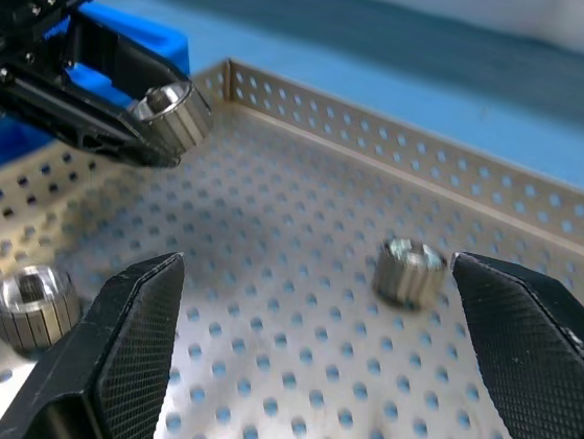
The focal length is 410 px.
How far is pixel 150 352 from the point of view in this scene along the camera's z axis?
0.075m

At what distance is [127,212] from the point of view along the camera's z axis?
25.4 cm

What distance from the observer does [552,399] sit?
6.7 cm

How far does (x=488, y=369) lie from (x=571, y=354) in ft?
0.082

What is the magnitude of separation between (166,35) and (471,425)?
323mm

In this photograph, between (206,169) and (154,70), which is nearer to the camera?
(154,70)

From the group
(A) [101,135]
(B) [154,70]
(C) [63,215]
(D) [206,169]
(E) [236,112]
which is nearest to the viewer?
(A) [101,135]

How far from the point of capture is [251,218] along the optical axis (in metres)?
0.260

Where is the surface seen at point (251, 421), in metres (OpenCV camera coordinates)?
(-0.017, 0.086, 0.172)

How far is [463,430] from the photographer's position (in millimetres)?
179

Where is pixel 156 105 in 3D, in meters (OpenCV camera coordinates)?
(-0.059, -0.050, 0.177)

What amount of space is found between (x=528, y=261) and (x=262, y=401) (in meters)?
0.181

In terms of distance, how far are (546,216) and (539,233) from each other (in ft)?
0.039

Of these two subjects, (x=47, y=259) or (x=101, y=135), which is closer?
(x=101, y=135)

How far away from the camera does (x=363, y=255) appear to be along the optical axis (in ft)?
0.808

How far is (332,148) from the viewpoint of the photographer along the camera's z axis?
0.323 metres

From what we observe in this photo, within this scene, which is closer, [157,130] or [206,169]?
[157,130]

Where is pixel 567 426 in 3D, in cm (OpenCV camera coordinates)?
(4.2, 3.2, 6.4)

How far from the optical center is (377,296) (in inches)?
8.85

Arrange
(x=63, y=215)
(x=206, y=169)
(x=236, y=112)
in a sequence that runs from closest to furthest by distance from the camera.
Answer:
(x=63, y=215), (x=206, y=169), (x=236, y=112)

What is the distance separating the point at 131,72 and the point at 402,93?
0.262m

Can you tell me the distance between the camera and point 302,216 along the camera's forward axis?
26.5 cm

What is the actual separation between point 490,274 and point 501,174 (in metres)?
0.217
